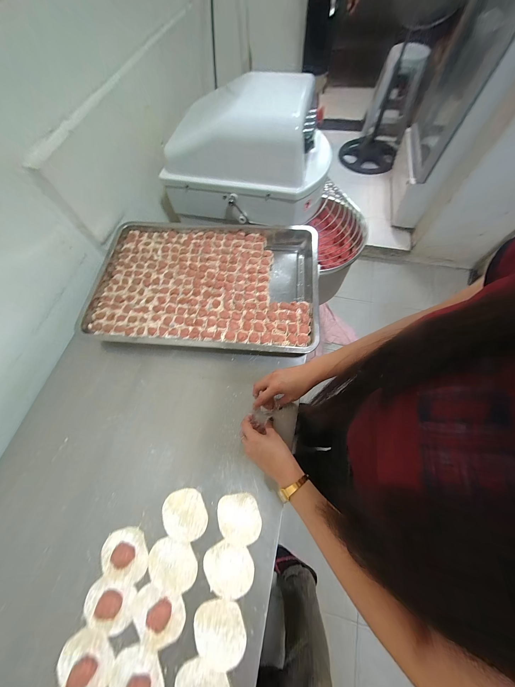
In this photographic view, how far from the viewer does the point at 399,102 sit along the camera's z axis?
1.834m

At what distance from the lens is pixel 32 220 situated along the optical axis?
1.656 ft

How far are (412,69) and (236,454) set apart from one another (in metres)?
2.668

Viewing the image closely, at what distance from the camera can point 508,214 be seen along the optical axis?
1.178 metres

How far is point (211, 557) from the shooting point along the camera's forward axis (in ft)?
1.305

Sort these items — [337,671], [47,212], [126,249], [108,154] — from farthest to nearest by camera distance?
[337,671]
[108,154]
[126,249]
[47,212]

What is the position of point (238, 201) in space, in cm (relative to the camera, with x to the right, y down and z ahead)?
(-6.1, -45.9, 71.8)

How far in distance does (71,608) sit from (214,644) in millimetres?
250

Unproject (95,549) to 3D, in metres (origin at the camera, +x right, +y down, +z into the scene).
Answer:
(-0.297, 0.378, 0.408)

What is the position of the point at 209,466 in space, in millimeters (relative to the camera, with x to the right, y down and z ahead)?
(-98, 252, 456)

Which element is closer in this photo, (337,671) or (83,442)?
(83,442)

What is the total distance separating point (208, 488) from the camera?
0.443 meters

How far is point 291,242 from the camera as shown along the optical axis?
657mm

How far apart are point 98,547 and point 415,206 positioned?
2038 millimetres

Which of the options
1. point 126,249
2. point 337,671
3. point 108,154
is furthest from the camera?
point 337,671

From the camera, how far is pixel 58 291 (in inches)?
22.88

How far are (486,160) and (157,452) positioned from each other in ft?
5.694

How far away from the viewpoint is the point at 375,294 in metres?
1.732

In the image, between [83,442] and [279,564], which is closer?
[83,442]

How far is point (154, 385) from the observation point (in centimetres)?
52.0

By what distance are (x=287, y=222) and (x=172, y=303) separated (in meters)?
0.502

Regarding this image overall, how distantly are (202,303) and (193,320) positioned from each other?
0.052 metres

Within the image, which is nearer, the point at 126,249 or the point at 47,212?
the point at 47,212
